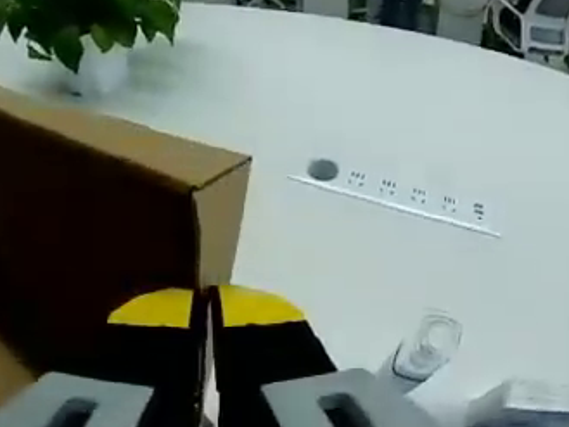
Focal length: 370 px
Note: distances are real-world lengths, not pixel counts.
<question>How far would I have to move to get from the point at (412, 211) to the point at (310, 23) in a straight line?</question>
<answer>62.9 cm.</answer>
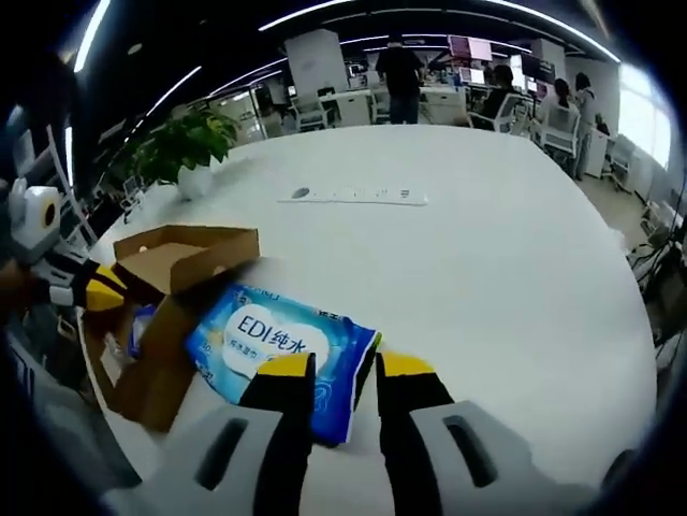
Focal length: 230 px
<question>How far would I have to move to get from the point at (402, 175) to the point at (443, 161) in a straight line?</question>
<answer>13.3 cm.</answer>
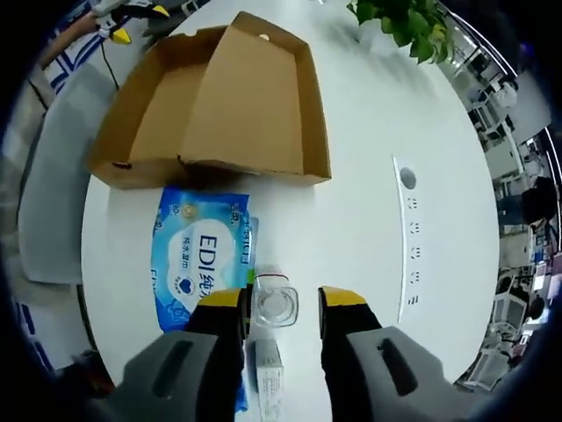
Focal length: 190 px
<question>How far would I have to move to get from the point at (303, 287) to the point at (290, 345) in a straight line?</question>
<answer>8.9 cm.</answer>
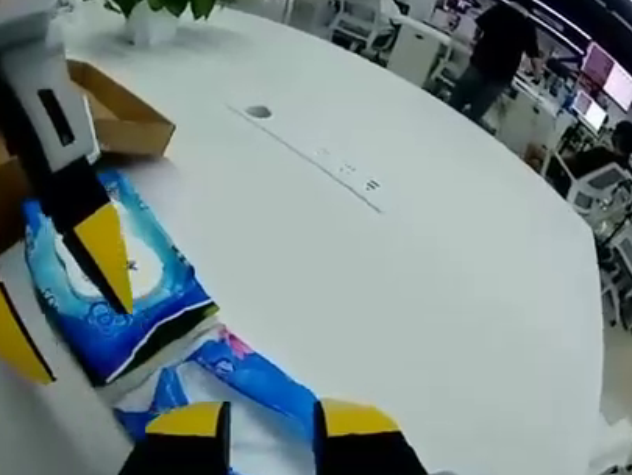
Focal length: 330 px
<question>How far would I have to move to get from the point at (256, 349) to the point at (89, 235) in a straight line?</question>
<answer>17.1 cm.</answer>
